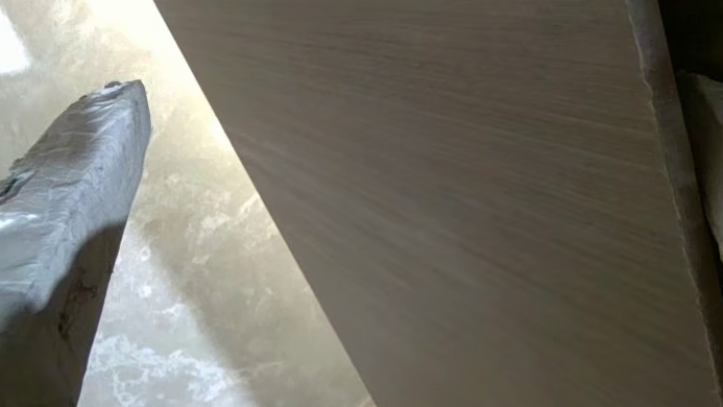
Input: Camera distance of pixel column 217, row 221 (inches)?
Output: ~21.2 in
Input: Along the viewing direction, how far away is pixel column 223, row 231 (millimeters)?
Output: ~544 mm
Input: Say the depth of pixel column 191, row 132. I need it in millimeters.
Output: ~507 mm
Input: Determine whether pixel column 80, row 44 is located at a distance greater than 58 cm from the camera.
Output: nope
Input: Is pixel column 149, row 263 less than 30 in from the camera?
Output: yep
